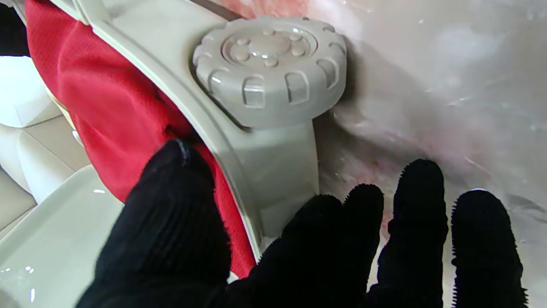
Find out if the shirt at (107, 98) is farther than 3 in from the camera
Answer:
yes
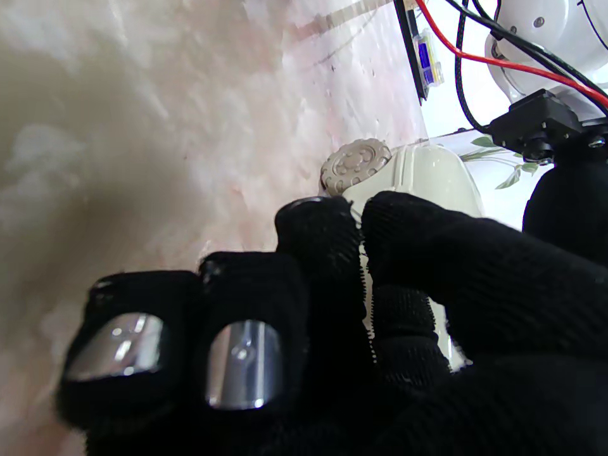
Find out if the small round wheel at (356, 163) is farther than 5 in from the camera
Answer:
yes
